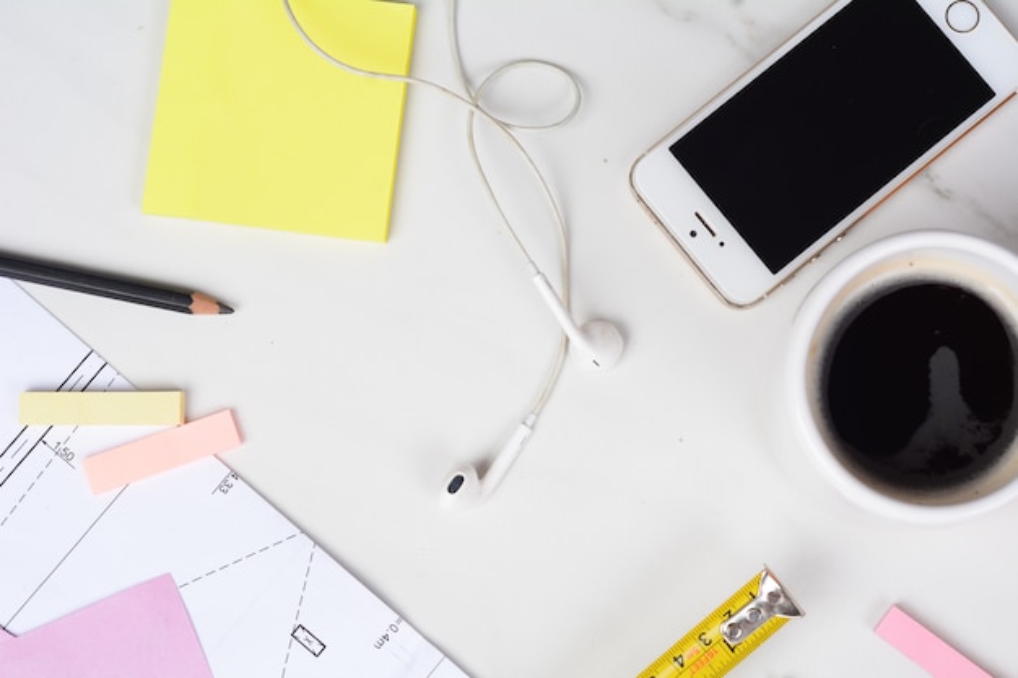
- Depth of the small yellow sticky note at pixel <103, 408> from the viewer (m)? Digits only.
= 0.480
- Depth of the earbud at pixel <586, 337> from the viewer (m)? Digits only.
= 0.465
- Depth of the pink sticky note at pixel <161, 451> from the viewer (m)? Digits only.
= 0.479
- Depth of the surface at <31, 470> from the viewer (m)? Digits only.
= 0.481
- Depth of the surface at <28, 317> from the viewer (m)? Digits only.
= 0.481
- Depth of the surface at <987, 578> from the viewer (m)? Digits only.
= 0.474
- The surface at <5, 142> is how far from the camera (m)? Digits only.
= 0.484
